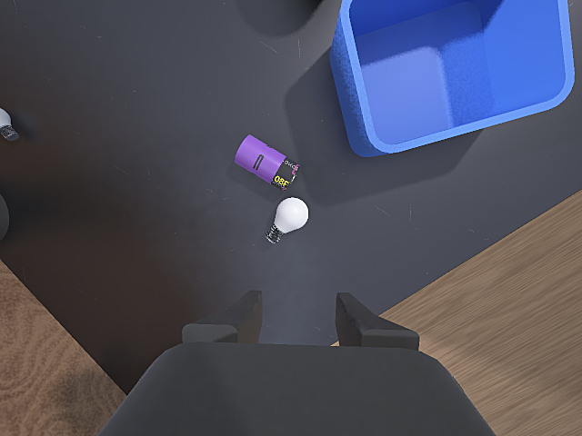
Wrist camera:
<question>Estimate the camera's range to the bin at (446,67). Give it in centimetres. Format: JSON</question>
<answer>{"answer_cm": 27.6}</answer>
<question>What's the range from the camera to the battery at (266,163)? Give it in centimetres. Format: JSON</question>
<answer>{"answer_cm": 27.0}</answer>
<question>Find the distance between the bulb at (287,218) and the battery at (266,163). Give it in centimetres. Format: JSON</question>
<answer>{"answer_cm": 6.0}</answer>
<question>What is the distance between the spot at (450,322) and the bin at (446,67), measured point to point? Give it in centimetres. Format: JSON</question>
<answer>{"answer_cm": 110.4}</answer>
